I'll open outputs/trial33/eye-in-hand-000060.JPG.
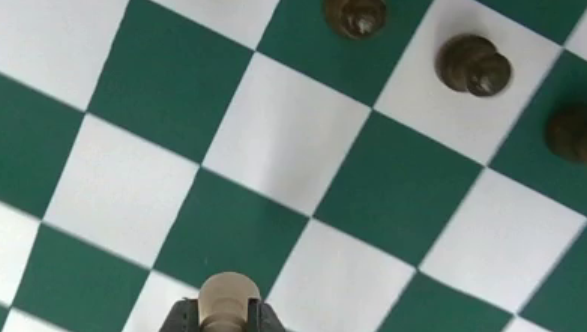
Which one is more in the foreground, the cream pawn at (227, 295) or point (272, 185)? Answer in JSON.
{"estimate": "cream pawn at (227, 295)"}

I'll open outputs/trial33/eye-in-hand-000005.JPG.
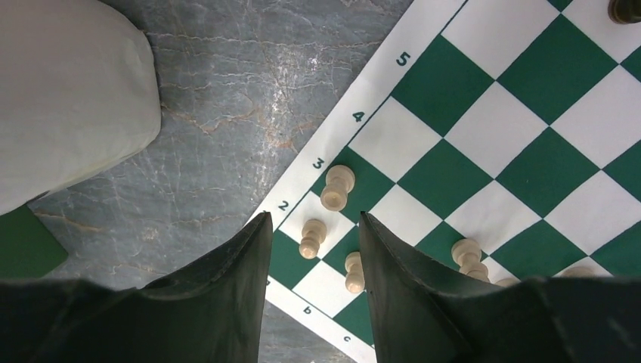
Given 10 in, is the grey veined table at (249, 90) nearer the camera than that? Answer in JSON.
{"estimate": true}

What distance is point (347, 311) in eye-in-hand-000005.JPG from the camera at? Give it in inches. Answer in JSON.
{"estimate_in": 9.2}

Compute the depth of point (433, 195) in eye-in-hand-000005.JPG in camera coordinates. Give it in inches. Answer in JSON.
{"estimate_in": 7.5}

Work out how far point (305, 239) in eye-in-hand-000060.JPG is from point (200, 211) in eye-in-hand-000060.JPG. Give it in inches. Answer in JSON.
{"estimate_in": 1.3}

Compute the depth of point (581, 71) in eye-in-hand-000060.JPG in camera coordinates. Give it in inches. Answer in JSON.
{"estimate_in": 7.4}

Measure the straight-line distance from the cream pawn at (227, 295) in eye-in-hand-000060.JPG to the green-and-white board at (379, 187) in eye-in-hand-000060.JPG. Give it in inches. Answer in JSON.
{"estimate_in": 2.6}

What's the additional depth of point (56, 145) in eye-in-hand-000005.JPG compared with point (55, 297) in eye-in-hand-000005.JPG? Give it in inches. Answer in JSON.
{"estimate_in": 4.0}

